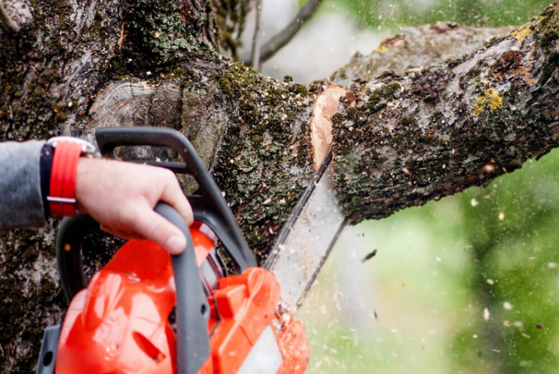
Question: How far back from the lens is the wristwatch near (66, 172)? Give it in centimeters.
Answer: 50

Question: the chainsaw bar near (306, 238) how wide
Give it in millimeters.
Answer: 54

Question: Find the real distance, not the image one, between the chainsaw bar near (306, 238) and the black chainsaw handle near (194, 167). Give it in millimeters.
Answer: 199

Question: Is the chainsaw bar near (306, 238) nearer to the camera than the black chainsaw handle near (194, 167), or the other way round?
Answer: black chainsaw handle

